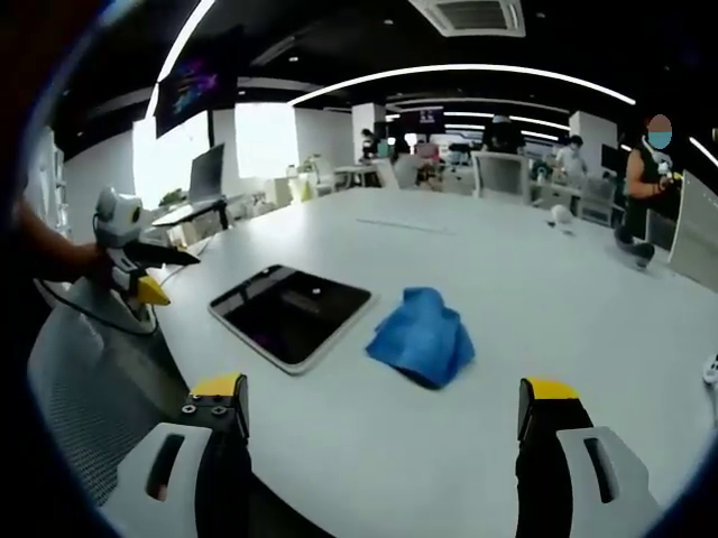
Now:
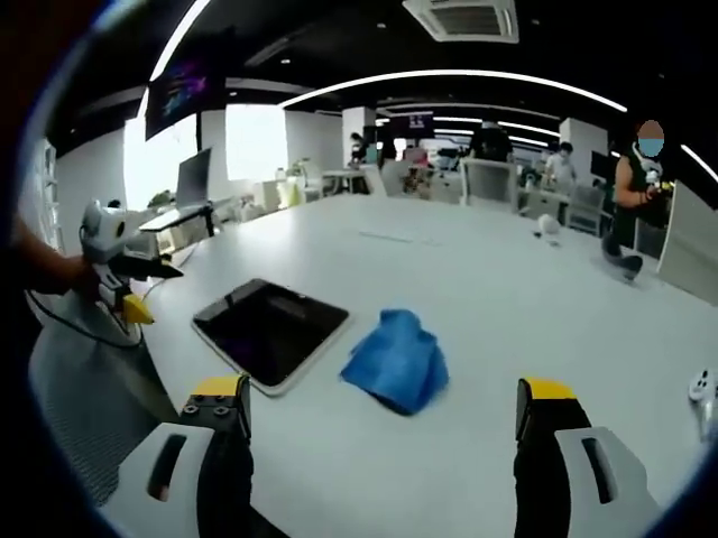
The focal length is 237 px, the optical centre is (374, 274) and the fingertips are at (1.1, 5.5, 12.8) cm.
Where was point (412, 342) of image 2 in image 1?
[437, 318]
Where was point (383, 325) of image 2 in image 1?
[405, 303]
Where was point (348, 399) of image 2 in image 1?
[372, 375]
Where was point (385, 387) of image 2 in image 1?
[411, 361]
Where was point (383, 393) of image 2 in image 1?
[409, 367]
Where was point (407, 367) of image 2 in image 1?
[434, 341]
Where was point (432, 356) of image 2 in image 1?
[457, 333]
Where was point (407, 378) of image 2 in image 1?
[434, 352]
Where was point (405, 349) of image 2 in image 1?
[431, 323]
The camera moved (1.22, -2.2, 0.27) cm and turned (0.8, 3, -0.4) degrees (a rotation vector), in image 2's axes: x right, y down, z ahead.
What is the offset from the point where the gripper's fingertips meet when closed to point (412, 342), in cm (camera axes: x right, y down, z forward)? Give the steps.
In image 1: (437, 318)
Lens distortion: small
Without the rotation = (437, 318) rotated by (-0.8, -3, 0.4) degrees = (424, 321)
Shift in y = 321 - 342 = -21 px
Pixels from centre = 321 - 274 = 47 px
Depth = (focal length * move down - pixels from centre * move ahead) / shift = (237 * (-2.2) - 47 * 0.27) / (-21) = (-521.4 - 12.69) / (-21) = -534.09 / (-21) = 25.4 cm
Right of the camera: about 4.2 cm
Down from the camera: about 7.5 cm
From the fingertips = (right, down, depth) - fingertips = (4.2, 7.5, 25.4) - (1.1, 5.5, 12.8) = (3.1, 2.0, 12.6) cm
Between the fingers? no
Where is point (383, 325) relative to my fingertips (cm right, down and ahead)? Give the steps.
In image 1: (405, 303)
Lens distortion: small
Without the rotation = (405, 303) rotated by (-0.8, -3, 0.4) degrees = (392, 306)
Shift in y = 306 - 325 = -19 px
Pixels from centre = 306 - 274 = 32 px
Depth = (focal length * move down - pixels from centre * move ahead) / shift = (237 * (-2.2) - 32 * 0.27) / (-19) = (-521.4 - 8.64) / (-19) = -530.04 / (-19) = 27.9 cm
Right of the camera = (x - centre x) * depth / focal length = (383 - 374) * 27.9 / 237 = 1.1 cm
Down from the camera = (y - centre y) * depth / focal length = (325 - 274) * 27.9 / 237 = 6.0 cm
From the fingertips = (right, down, depth) - fingertips = (1.1, 6.0, 27.9) - (1.1, 5.5, 12.8) = (0.0, 0.5, 15.1) cm
Between the fingers? no
